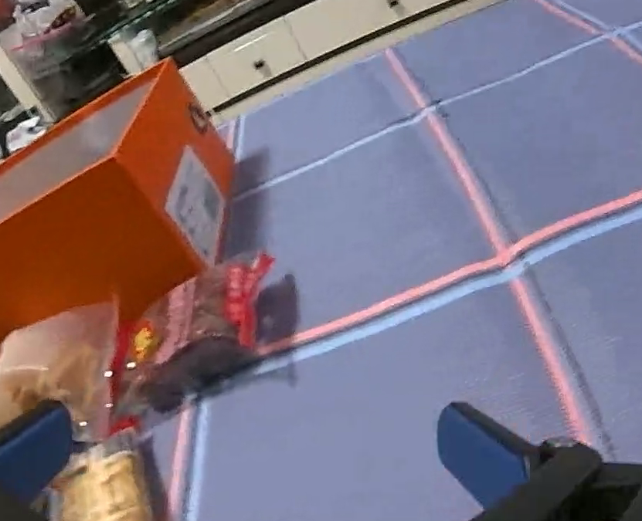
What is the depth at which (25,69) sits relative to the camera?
5.237ft

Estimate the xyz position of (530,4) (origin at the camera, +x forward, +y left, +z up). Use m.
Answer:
(0.455, -0.191, 0.227)

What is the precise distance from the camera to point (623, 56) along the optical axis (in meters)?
0.328

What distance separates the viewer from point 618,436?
0.539ft

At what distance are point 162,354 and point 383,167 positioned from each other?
0.582 ft

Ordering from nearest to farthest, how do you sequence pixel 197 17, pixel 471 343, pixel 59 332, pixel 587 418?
pixel 587 418 → pixel 471 343 → pixel 59 332 → pixel 197 17

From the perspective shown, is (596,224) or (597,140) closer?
(596,224)

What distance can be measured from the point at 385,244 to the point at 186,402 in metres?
0.127

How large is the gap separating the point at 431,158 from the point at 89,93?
1.738m

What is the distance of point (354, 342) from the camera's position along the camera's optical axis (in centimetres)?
25.1

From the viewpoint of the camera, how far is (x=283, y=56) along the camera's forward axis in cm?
152.0

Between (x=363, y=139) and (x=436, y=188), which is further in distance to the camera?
(x=363, y=139)

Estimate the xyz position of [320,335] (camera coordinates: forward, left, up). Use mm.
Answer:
(264, 0, -34)

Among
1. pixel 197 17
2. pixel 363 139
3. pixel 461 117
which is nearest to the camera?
pixel 461 117

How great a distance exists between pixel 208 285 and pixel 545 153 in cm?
19.0

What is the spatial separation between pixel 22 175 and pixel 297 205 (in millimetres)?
260

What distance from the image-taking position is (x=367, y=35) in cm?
149.4

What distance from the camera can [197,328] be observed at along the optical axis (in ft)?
0.840

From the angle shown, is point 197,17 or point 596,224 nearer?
point 596,224

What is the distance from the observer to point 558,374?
7.62 inches

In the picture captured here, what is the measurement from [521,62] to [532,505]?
1.215 ft

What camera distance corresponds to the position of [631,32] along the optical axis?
346 mm

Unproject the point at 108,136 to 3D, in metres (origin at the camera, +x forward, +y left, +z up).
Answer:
(0.434, 0.169, 0.101)
